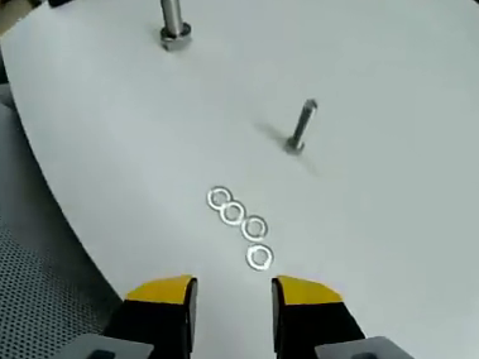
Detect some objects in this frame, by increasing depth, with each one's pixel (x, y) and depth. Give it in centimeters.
silver metal washer: [259, 257], 17.9 cm
silver metal washer: [259, 233], 18.6 cm
silver metal washer: [215, 194], 20.1 cm
silver metal bolt: [295, 144], 21.0 cm

